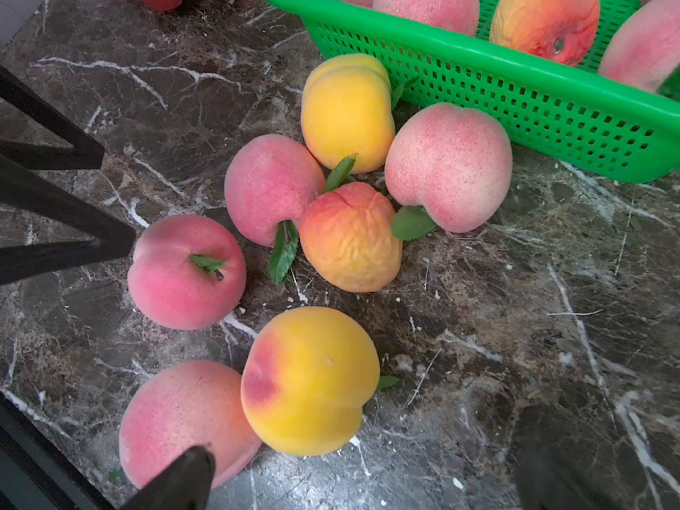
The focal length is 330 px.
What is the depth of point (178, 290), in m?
0.214
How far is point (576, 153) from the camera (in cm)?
23.6
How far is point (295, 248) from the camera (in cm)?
26.0
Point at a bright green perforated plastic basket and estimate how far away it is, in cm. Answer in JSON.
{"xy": [604, 125], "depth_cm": 19.8}
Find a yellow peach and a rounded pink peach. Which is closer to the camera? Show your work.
Yellow peach: at (312, 370), depth ≈ 17.4 cm
Rounded pink peach: at (272, 175), depth ≈ 22.2 cm
Depths: 17.4 < 22.2
Answer: yellow peach
